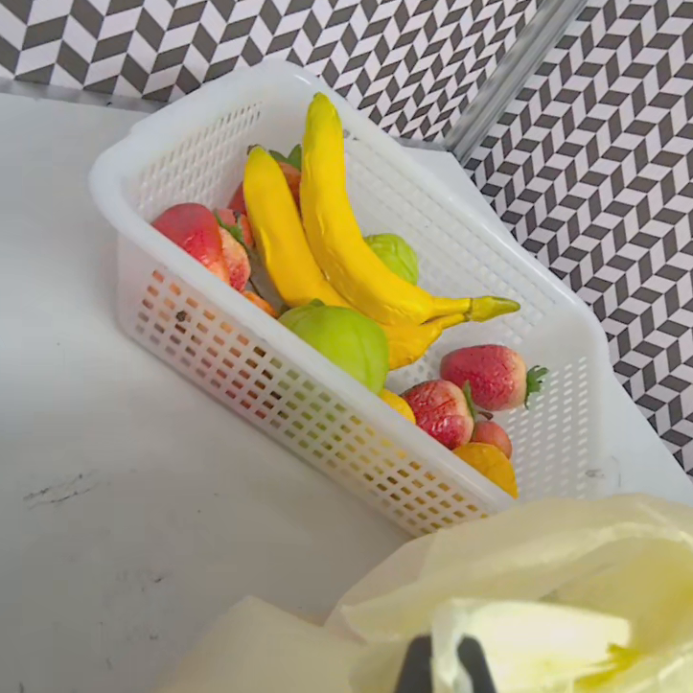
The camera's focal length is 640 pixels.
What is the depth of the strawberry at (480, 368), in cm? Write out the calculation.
True size ≈ 7.1 cm
Edges: (452, 352), (529, 398)
Apparent size = √((529 - 452)² + (398 - 352)²) = 90 px
Depth = focal length × true size / apparent size = 640 × 7.1 / 90 = 50.5 cm
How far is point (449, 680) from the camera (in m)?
0.082
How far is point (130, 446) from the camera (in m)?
0.358
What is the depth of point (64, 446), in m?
0.336
